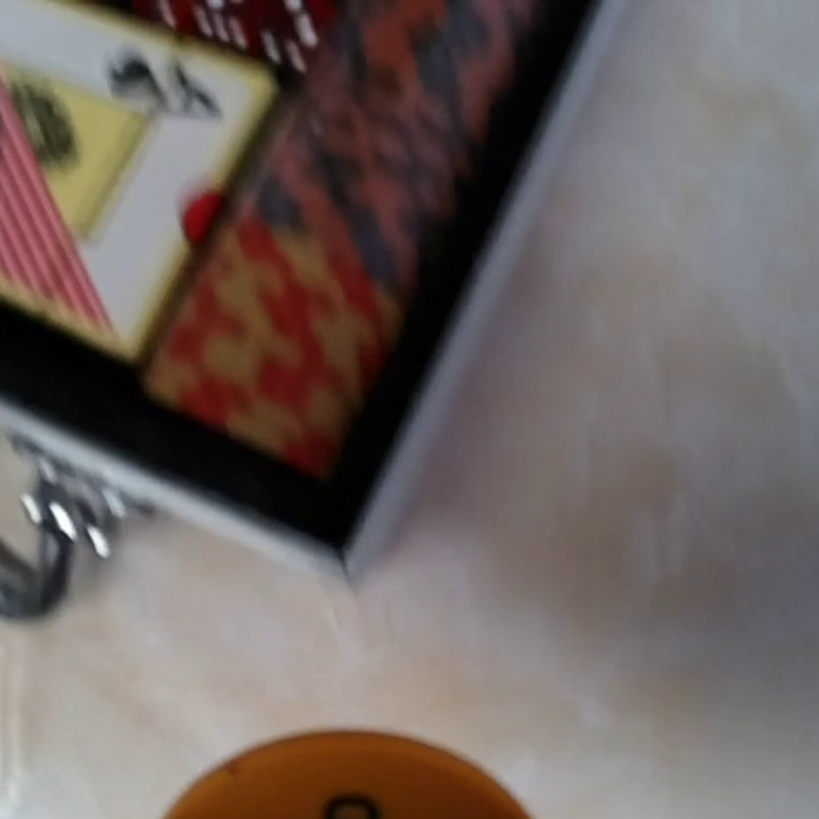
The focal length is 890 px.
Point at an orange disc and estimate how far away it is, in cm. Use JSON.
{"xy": [320, 788], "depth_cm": 9.4}
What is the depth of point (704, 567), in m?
0.185
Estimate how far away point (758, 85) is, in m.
0.198
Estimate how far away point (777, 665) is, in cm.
18.1
